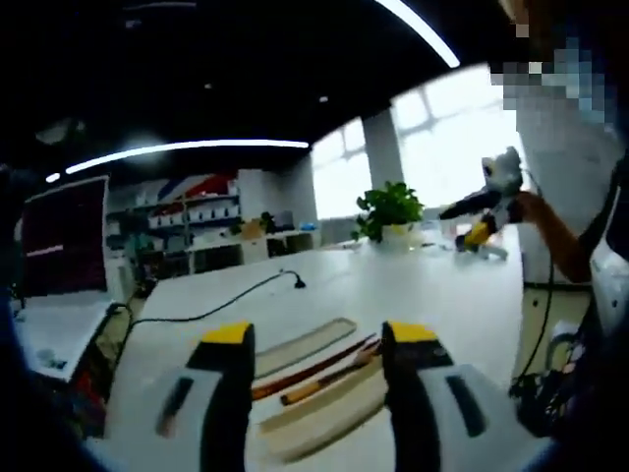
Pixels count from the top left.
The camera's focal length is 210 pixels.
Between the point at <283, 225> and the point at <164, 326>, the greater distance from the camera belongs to the point at <283, 225>.
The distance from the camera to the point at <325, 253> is 4 ft.
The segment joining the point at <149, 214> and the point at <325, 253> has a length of 15 ft.
